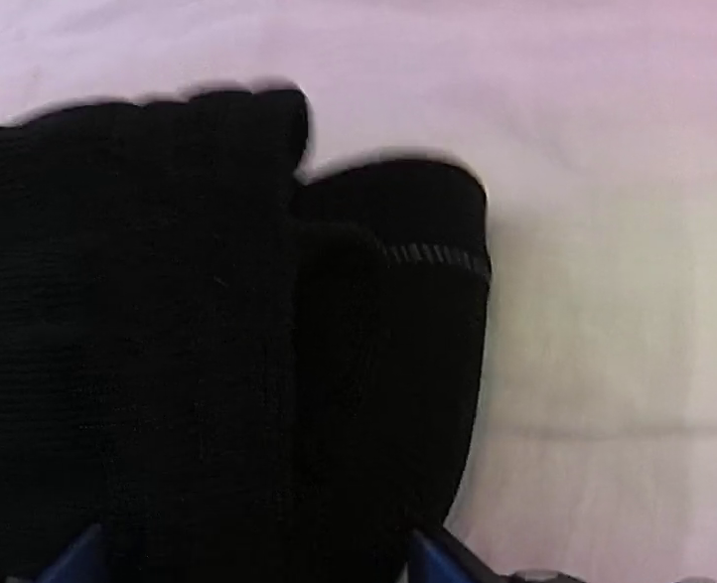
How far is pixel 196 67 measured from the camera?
0.348 metres

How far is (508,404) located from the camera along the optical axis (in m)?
0.217

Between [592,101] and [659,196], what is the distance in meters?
0.049

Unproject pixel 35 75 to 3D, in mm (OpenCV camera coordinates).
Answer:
(-186, -130, 399)

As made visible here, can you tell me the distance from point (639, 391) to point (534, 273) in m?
0.052

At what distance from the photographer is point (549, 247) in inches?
9.41

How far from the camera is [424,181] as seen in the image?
0.682ft

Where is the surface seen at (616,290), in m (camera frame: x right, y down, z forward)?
(0.081, -0.001, 0.224)

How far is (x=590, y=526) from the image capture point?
0.631 ft

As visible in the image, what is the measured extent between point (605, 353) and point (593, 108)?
9.7 cm

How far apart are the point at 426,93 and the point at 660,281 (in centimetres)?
12.1

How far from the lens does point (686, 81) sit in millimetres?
254

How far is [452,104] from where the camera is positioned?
0.282 m

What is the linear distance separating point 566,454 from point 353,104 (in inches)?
6.54

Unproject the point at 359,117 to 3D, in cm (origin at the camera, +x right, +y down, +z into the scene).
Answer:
(0.1, -6.9, 29.5)

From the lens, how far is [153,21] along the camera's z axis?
0.383 meters

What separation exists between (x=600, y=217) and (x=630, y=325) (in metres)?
0.041

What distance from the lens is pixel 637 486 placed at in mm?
193
